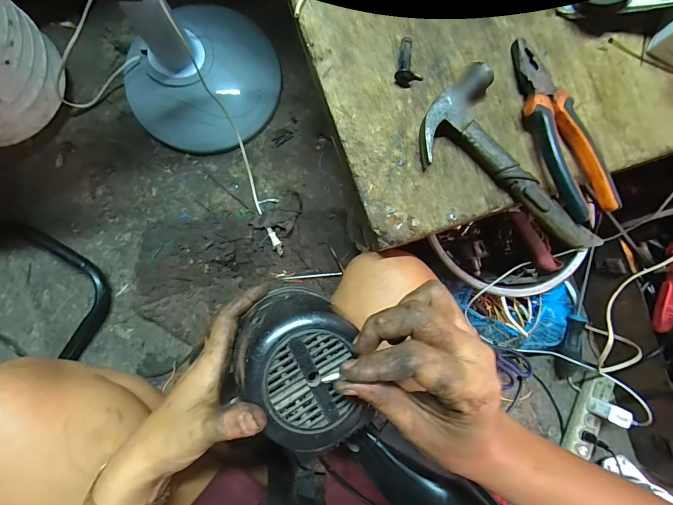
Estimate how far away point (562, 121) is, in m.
0.32
